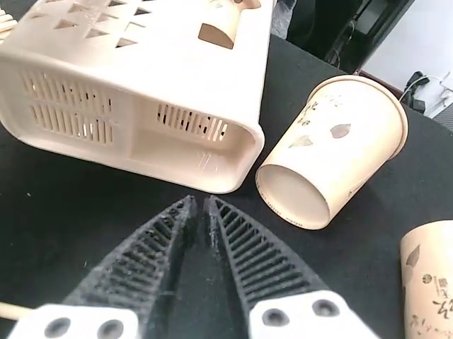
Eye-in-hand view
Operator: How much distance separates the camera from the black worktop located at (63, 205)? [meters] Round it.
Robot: Roughly 0.19 meters.
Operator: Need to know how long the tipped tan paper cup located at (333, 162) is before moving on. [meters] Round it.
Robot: Somewhere around 0.11 meters.
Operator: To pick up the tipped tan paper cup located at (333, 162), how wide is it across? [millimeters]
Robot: About 60 millimeters across.
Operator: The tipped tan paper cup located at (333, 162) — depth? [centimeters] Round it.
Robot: 19 centimeters.
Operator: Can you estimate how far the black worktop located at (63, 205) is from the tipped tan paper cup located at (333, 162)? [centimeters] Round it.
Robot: The distance is about 16 centimeters.
